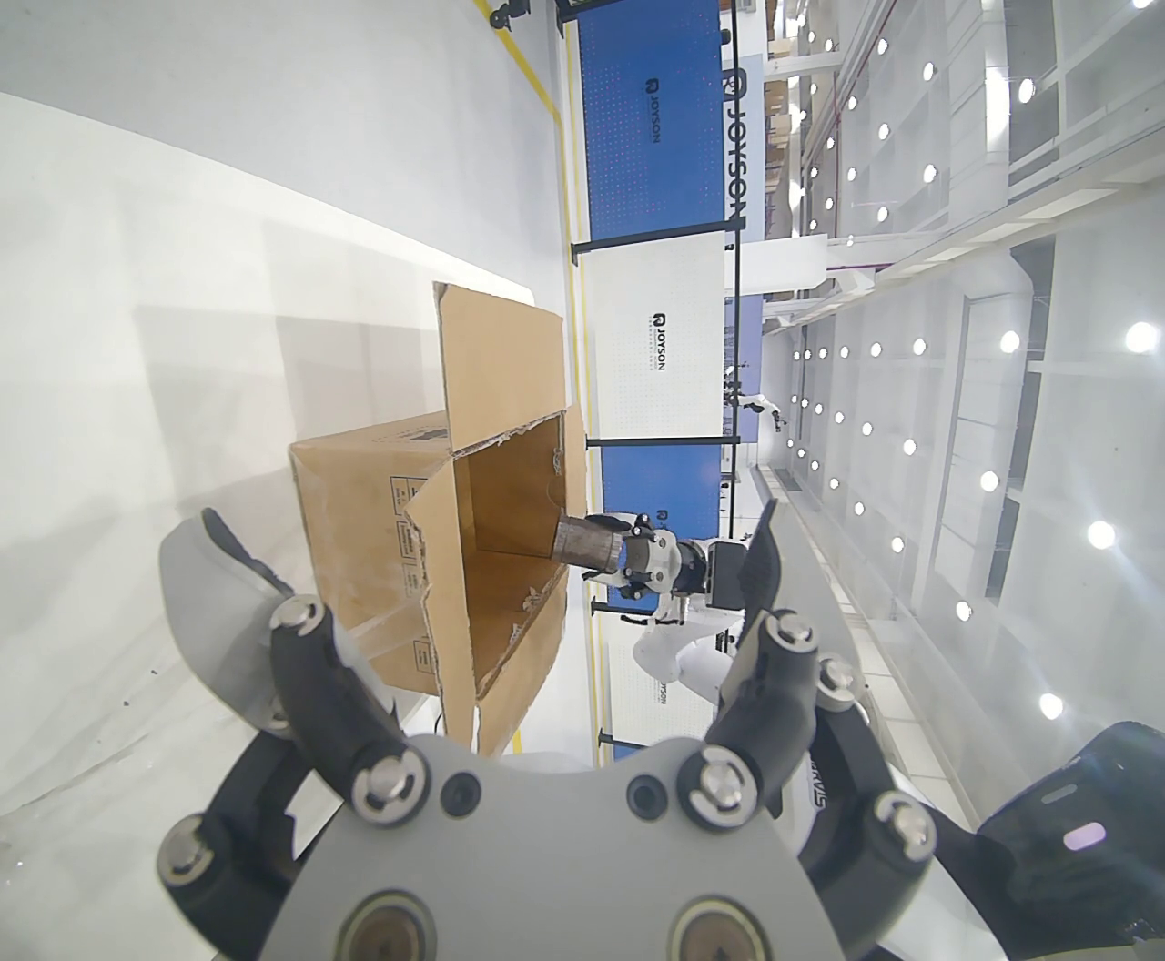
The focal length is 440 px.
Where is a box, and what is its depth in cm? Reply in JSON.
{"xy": [430, 519], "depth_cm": 31.1}
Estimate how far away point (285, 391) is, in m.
0.363
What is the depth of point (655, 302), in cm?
307.1
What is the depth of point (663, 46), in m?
2.649
